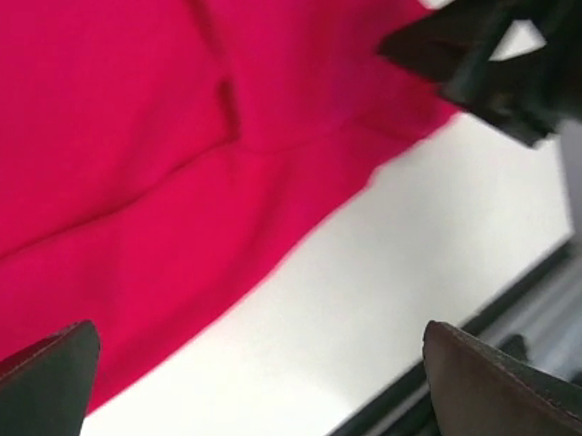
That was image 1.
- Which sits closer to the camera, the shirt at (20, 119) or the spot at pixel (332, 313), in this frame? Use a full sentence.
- Of the shirt at (20, 119) and the spot at pixel (332, 313), the lower depth value goes to the shirt at (20, 119).
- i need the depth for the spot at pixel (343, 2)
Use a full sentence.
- The range from the camera to the spot at pixel (343, 2) is 16.2 inches.
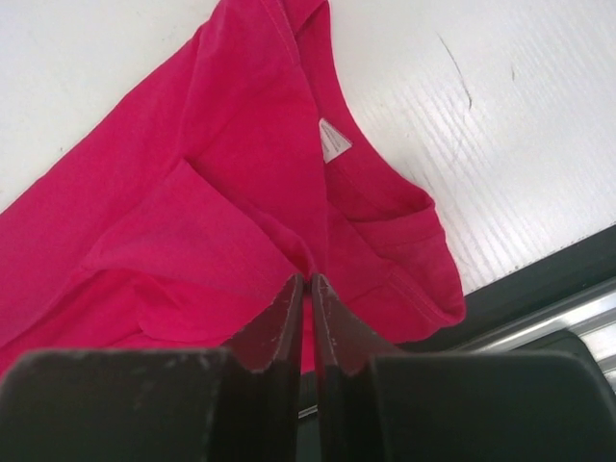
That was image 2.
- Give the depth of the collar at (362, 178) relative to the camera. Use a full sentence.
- Looking through the camera, the collar at (362, 178) is about 9.6 inches away.
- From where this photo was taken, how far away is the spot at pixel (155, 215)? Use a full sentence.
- The camera is separated from the spot at pixel (155, 215) by 10.8 inches.
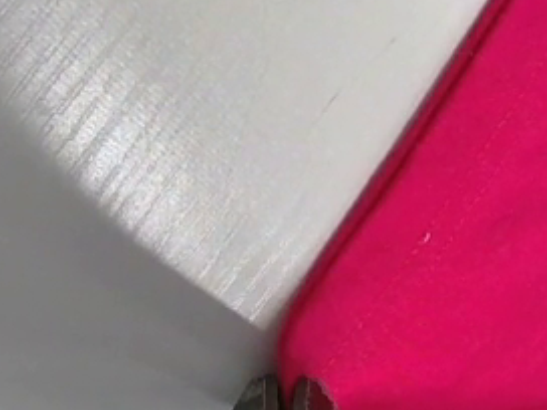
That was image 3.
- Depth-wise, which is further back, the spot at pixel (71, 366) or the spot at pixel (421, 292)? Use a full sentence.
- From the camera's viewpoint, the farther of the spot at pixel (71, 366) and the spot at pixel (421, 292) is the spot at pixel (421, 292).
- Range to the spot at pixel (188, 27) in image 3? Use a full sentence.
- Measured from the camera, the spot at pixel (188, 27) in image 3 is 4.7 inches away.
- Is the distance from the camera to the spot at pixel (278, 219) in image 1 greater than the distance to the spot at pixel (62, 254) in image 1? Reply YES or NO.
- YES.
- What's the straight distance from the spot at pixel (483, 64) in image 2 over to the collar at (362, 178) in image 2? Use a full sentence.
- The vector from the spot at pixel (483, 64) in image 2 to the collar at (362, 178) in image 2 has a length of 3.8 inches.
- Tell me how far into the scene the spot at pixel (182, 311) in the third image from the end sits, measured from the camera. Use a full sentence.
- The spot at pixel (182, 311) in the third image from the end appears at a camera distance of 12.7 inches.
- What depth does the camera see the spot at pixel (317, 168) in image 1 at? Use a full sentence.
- The spot at pixel (317, 168) in image 1 appears at a camera distance of 15.5 inches.
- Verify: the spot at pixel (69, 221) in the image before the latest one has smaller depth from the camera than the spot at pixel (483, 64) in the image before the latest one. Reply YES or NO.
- NO.
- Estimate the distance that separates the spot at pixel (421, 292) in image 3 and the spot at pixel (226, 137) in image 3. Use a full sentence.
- The distance separating the spot at pixel (421, 292) in image 3 and the spot at pixel (226, 137) in image 3 is roughly 2.2 inches.
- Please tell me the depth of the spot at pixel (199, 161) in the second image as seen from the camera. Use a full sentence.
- The camera sees the spot at pixel (199, 161) in the second image at a depth of 10.5 inches.
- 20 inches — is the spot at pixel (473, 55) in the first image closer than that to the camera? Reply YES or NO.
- YES.
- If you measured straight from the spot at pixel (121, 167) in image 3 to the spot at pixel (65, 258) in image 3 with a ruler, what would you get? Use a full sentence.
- The segment joining the spot at pixel (121, 167) in image 3 and the spot at pixel (65, 258) in image 3 has a length of 0.6 inches.
